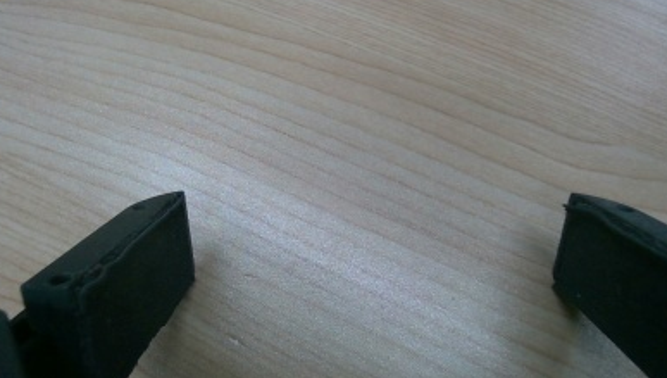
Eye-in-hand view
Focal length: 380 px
The range from the camera to the surface at [371, 171] is 11.2 cm.
Relative to the camera, the surface at [411, 149] sits at a depth of 11.5 cm.
Along the camera's viewing axis, the surface at [548, 18] is 13.6 cm out.
